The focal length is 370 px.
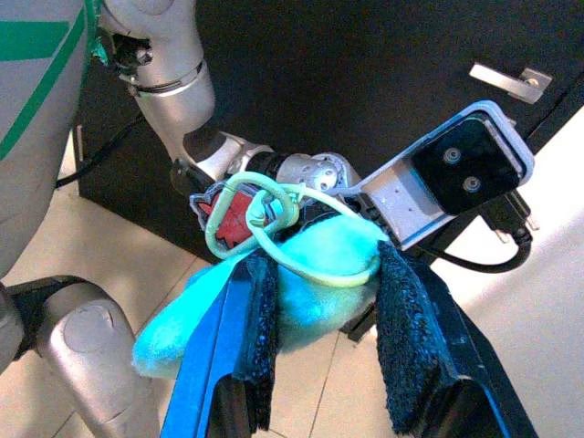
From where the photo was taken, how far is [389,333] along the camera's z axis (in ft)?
0.280

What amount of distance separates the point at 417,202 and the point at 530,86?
59.1 cm

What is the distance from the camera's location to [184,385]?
6.6 centimetres

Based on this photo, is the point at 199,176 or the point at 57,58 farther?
the point at 199,176

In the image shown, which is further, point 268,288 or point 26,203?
point 26,203

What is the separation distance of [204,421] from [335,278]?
4.6cm

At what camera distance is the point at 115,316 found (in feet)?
1.364

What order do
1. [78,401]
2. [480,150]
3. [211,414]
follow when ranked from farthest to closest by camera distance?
[78,401]
[480,150]
[211,414]

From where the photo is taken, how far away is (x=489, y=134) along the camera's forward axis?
0.509 ft

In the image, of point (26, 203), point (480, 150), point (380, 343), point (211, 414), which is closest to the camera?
point (211, 414)

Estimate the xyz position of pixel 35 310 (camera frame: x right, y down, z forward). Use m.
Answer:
(-0.268, 0.101, 0.384)

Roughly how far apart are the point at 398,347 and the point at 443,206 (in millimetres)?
106

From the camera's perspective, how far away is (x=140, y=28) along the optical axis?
0.744 ft

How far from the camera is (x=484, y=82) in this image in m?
0.646

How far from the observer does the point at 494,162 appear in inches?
6.10

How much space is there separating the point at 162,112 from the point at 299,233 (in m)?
0.216

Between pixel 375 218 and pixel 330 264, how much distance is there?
0.086 m

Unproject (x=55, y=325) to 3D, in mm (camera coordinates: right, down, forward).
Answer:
(-243, 114, 378)

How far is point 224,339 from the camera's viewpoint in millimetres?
73

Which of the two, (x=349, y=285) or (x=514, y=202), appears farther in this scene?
(x=514, y=202)

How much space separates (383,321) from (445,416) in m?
0.024

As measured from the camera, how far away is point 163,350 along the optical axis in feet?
0.319

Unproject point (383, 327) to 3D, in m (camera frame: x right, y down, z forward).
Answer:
(0.022, 0.027, 0.088)
